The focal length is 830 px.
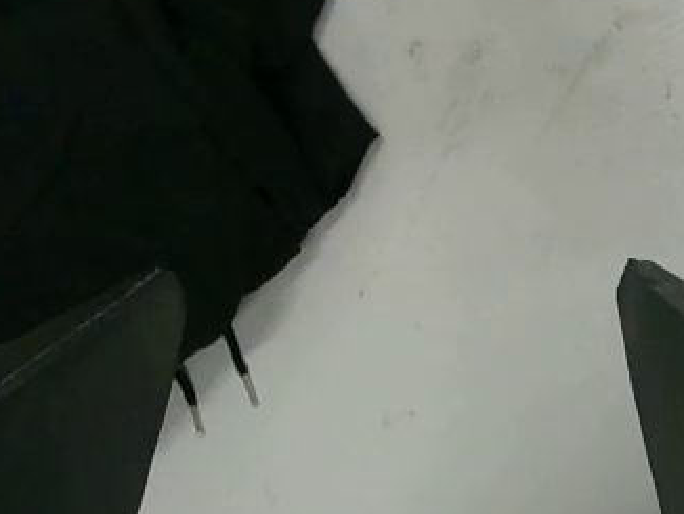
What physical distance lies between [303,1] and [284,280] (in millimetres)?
138

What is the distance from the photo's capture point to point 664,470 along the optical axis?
121 mm

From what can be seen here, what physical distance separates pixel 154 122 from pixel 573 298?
20.0cm

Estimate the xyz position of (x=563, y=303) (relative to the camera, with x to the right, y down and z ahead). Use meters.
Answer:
(0.091, 0.019, 0.339)

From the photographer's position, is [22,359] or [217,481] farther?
[217,481]

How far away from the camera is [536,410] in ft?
1.149

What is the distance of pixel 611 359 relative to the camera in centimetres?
32.9

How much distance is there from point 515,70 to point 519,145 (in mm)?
32

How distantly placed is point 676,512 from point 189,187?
0.298 meters

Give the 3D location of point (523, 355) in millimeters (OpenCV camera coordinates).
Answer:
(77, 41, 351)

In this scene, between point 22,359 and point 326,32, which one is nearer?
point 22,359

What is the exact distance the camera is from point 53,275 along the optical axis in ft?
1.309

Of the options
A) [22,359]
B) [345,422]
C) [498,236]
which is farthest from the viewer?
[345,422]

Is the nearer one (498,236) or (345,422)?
(498,236)

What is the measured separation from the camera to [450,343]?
372 millimetres

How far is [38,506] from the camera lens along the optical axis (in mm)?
102

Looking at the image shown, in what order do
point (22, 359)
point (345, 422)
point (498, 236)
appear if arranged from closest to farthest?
point (22, 359), point (498, 236), point (345, 422)

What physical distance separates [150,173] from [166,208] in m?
0.018

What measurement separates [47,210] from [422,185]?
6.75 inches

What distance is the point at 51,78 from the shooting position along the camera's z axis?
1.254 ft

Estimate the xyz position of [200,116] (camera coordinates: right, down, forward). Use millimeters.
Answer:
(-63, -64, 376)

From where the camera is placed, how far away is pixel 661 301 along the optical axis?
0.120m

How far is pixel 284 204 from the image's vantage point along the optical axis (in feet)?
1.278
